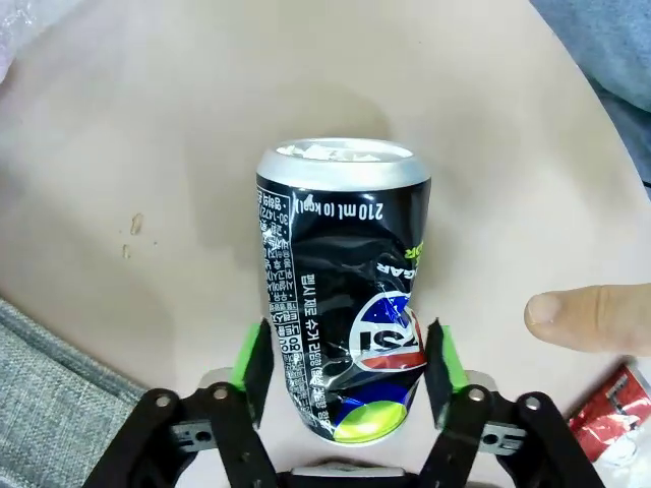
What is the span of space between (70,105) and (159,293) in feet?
0.29

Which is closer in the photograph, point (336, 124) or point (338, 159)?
point (338, 159)

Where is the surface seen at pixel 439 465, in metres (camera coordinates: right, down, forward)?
(0.026, 0.051, 0.074)

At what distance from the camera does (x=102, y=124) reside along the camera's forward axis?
11.6cm

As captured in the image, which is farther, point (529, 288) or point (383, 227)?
point (529, 288)

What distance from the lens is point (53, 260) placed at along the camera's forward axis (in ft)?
0.45

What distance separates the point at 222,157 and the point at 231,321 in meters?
0.07

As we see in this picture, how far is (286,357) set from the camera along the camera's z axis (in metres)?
0.12

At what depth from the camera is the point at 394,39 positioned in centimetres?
11.5

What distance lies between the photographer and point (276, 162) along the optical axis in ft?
0.33

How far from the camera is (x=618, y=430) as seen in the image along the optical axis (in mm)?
198

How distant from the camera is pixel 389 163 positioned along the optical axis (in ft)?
0.32

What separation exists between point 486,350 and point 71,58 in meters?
0.24

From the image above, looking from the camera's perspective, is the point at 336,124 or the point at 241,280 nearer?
the point at 336,124

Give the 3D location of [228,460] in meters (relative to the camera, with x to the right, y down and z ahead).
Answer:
(-0.024, 0.051, 0.077)

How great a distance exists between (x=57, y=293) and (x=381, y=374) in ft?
0.50

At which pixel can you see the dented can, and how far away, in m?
(341,295), 0.108 m

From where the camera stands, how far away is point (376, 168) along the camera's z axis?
3.80 inches
